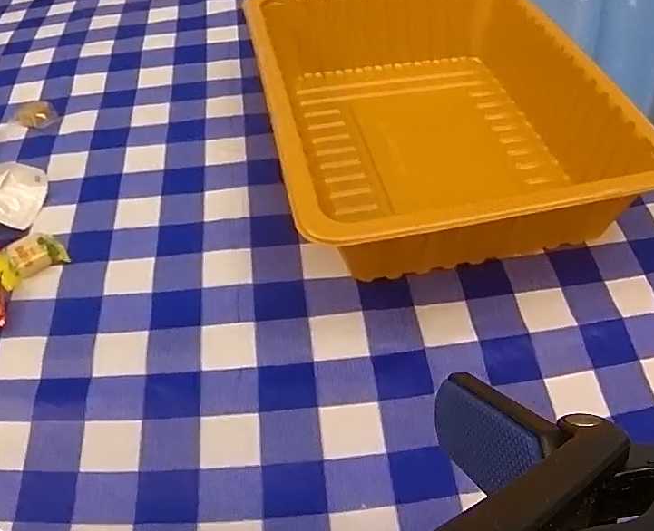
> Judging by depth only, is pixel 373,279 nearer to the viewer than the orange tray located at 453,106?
Yes
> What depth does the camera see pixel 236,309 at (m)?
0.359 m
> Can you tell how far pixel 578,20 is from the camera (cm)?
99.2 cm
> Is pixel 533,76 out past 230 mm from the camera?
Yes
